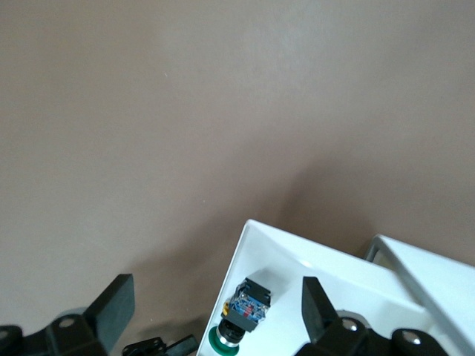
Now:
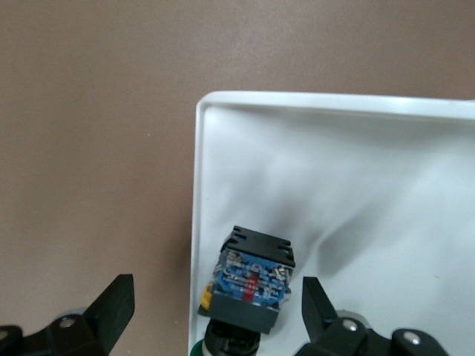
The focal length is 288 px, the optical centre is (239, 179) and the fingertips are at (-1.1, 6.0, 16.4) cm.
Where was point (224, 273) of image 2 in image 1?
[238, 302]
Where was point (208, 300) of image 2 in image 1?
[227, 311]
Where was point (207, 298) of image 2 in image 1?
[226, 310]
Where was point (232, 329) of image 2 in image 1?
[234, 326]
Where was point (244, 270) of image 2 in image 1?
[247, 303]
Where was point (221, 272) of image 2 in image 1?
[237, 301]
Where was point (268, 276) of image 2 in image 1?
[257, 308]
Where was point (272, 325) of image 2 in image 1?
[252, 329]
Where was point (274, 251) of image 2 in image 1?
[262, 297]
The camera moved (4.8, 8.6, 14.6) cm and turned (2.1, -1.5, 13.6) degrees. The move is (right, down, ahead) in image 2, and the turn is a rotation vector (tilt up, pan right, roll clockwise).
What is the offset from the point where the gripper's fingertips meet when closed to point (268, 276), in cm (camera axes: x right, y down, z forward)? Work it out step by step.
In image 1: (257, 308)
Lens distortion: small
With the camera's turn undone = (257, 308) rotated by (-2.1, 1.5, -13.6) degrees = (297, 312)
Parallax in y = 312 - 276 = 36 px
Pixels from centre = 312 - 179 = 133 px
Depth = (focal length * move down - pixels from centre * move ahead) / parallax = (288 * 8.6 - 133 * 14.6) / 36 = (2476.8 - 1941.8) / 36 = 535 / 36 = 14.9 cm
Right of the camera = (x - centre x) * depth / focal length = (268 - 239) * 14.9 / 288 = 1.5 cm
Down from the camera = (y - centre y) * depth / focal length = (276 - 179) * 14.9 / 288 = 5.0 cm
From the fingertips = (right, down, depth) - fingertips = (1.5, 5.0, 14.9) - (-1.1, 6.0, 16.4) = (2.6, -1.0, -1.5) cm
Between the fingers? maybe
